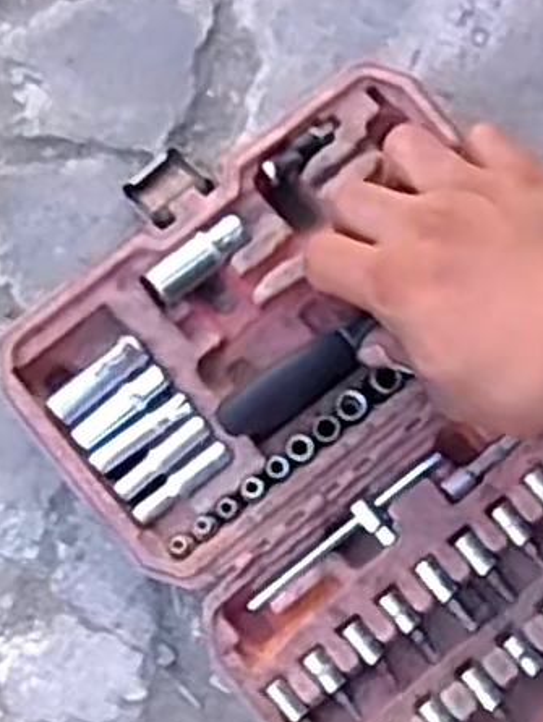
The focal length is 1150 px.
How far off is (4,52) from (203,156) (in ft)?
0.395

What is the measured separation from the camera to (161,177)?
1.936 feet

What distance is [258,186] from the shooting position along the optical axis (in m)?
0.564

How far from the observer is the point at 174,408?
535mm

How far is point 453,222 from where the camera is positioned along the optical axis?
1.469 feet

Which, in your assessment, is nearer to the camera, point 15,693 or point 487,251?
point 487,251

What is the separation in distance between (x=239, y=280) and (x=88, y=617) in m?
0.177

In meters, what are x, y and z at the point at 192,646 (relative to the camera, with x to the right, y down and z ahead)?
(-0.038, 0.137, 0.546)

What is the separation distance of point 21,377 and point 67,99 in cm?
15.3

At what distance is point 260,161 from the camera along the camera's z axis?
56.4cm

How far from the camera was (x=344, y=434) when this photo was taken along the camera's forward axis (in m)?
0.526

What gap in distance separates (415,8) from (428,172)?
172mm

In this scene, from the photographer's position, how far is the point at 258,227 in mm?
559

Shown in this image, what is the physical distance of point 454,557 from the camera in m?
0.514

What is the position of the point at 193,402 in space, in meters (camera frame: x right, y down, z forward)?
(-0.036, 0.020, 0.537)

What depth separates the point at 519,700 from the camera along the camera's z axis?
1.622 feet

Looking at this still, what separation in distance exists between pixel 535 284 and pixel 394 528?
0.492 ft

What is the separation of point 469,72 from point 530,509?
9.02 inches

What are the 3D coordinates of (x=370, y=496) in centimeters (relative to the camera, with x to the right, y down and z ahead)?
(4.5, 6.2, 52.3)
